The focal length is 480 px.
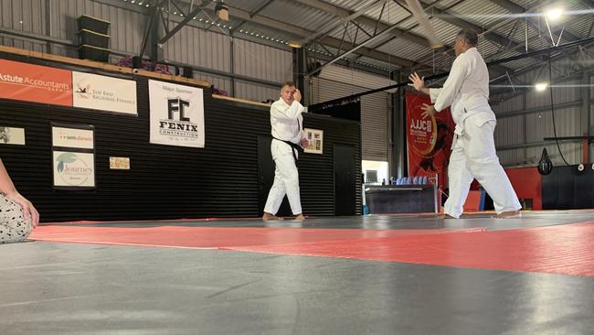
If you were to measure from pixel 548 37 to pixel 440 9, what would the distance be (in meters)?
4.62

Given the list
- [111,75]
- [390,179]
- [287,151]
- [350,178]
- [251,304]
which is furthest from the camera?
[390,179]

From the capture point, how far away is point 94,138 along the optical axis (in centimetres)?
680

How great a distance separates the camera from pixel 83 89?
670cm

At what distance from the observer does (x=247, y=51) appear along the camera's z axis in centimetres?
1241

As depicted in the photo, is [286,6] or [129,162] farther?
[286,6]

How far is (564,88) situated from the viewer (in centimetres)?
1769

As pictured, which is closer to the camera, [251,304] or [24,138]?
[251,304]

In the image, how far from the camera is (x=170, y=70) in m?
10.5

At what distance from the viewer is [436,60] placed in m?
16.1

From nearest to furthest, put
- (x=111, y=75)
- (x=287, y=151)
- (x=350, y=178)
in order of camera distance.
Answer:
(x=287, y=151)
(x=111, y=75)
(x=350, y=178)

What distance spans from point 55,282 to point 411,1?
10.0 metres

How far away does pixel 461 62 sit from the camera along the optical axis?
395 centimetres

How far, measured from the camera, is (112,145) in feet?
23.0

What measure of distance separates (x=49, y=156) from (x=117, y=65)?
1.88 m

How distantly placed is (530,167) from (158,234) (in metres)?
17.8

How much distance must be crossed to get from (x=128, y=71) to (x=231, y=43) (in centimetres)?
526

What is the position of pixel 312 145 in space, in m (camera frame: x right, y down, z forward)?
(0.32, -0.47, 10.03)

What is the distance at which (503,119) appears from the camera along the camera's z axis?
64.4 ft

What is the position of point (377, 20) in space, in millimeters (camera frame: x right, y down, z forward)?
(2117, -3839, 12547)

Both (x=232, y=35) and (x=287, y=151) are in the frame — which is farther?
(x=232, y=35)

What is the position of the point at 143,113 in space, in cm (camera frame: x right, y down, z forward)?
(-235, -83, 730)

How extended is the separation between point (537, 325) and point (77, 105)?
699 centimetres
